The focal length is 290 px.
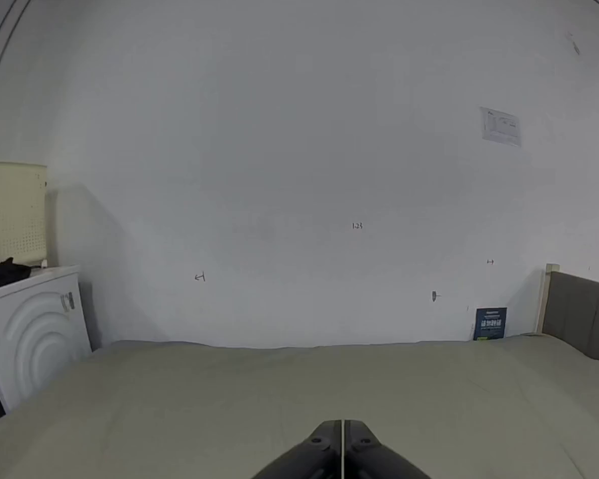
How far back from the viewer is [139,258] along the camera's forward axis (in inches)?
47.17

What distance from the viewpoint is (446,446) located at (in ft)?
1.40

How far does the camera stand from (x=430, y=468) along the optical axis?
14.85 inches

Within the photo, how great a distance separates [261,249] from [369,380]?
25.56 inches

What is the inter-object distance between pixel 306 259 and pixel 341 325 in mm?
309

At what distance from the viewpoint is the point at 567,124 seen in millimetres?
1006

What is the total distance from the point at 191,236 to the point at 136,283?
36.1 centimetres

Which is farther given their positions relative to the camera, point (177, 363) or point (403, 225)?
point (403, 225)

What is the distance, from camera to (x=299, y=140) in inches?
44.41

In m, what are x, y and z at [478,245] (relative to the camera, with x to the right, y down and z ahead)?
(0.766, -0.003, 1.079)

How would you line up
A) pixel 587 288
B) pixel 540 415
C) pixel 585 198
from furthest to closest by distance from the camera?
pixel 585 198, pixel 587 288, pixel 540 415

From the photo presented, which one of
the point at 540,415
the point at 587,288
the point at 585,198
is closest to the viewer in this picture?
the point at 540,415

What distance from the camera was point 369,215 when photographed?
111.6 cm

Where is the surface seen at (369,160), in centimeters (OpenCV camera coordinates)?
(26.9, -32.3, 110.9)

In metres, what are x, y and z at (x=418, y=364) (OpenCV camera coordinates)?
(0.395, 0.411, 0.834)

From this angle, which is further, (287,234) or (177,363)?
(287,234)

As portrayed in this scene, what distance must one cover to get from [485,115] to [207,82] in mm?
1231

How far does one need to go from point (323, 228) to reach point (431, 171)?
508mm

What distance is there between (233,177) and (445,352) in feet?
3.53

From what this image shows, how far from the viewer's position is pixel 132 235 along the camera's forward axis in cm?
119.8

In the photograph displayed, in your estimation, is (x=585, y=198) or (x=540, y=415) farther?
(x=585, y=198)

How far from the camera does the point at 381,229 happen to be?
1.11 metres

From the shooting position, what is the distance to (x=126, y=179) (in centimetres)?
119.4
